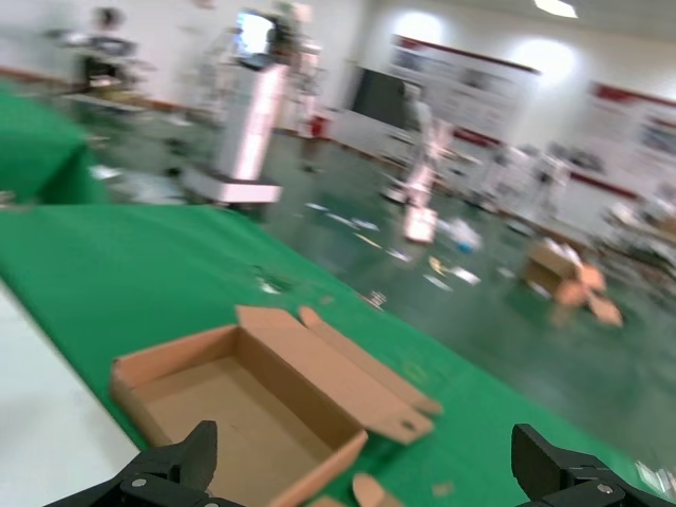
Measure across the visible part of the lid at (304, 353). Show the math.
Physical span ≈ 32.3 cm
Endpoints: (243, 306), (416, 438)
Span in pixels = sqrt((416 - 243)^2 + (438 - 306)^2) = 218 px
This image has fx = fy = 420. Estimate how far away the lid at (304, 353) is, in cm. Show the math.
Depth = focal length * physical span / span in pixels = 420 * 32.3 / 218 = 62.2 cm
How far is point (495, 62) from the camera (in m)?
6.063
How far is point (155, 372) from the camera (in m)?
0.512
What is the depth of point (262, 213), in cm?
366.9
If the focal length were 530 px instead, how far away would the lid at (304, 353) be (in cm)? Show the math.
Depth = focal length * physical span / span in pixels = 530 * 32.3 / 218 = 78.5 cm
